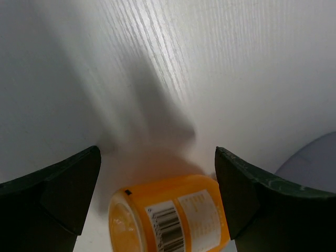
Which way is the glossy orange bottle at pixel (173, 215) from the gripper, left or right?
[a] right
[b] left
[a] right

